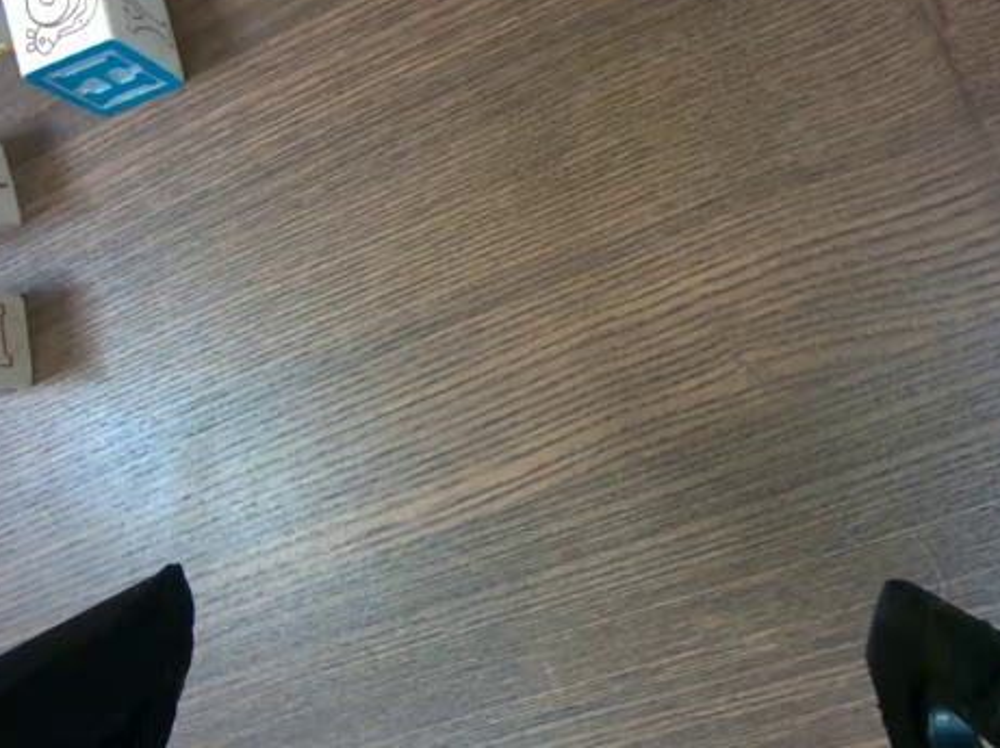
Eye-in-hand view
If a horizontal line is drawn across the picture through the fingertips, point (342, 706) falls below it.
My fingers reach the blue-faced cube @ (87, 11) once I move 4.7in to the left, 3.0in up and 5.2in forward.
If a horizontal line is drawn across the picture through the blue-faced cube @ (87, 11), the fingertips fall below it.
